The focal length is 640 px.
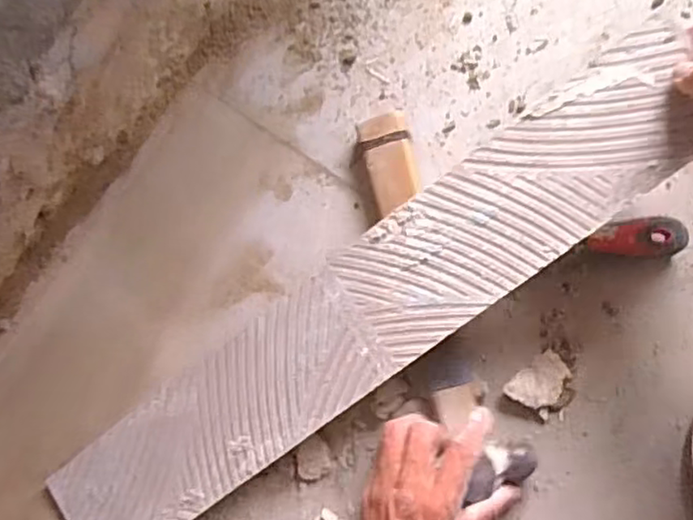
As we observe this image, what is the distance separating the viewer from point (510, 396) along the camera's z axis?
48.5 centimetres

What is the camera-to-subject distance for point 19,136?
17.10 inches

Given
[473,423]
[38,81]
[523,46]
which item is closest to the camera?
[38,81]

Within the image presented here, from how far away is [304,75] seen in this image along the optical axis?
0.556 metres

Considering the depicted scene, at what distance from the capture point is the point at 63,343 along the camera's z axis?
56.3 centimetres

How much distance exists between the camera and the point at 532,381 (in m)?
0.485

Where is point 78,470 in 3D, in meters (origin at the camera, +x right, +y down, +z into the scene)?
(-0.214, 0.169, 0.542)

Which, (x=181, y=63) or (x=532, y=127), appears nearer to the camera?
(x=532, y=127)

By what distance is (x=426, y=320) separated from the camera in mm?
456

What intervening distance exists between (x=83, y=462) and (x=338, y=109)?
1.165 feet

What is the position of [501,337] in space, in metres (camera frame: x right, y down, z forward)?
(0.123, 0.061, 0.501)

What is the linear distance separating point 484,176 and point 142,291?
0.305 m

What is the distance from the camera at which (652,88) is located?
404 millimetres

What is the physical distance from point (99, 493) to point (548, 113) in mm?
452

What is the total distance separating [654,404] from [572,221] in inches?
6.61

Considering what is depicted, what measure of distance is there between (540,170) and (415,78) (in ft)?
0.519

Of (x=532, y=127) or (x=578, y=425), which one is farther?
(x=578, y=425)

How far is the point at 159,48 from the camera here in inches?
20.64

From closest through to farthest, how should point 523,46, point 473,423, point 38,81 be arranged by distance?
point 38,81 → point 473,423 → point 523,46

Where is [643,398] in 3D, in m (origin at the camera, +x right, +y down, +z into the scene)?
(0.228, 0.106, 0.480)

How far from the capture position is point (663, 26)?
1.322 ft

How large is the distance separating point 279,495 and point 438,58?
379 mm

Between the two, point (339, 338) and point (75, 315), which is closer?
point (339, 338)
